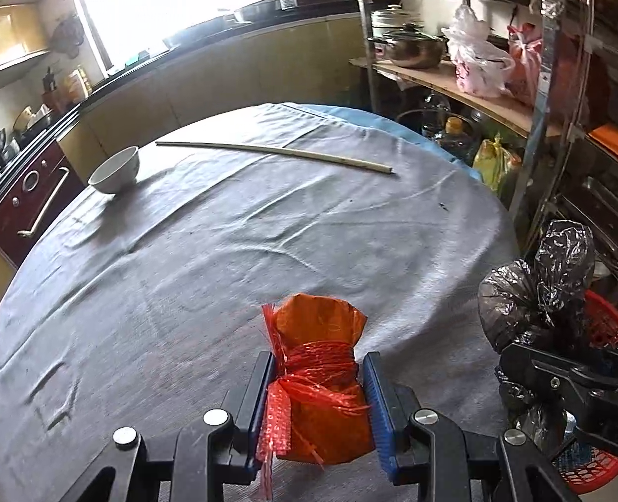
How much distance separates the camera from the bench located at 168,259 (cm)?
Approximately 33.6 centimeters

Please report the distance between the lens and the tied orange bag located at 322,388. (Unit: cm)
Approximately 9.8 centimeters

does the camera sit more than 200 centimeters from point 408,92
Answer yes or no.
No

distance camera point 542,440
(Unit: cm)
Approximately 9.3 centimeters

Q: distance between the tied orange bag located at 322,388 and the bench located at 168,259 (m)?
Approximately 0.296 meters

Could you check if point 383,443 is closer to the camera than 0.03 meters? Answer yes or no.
No

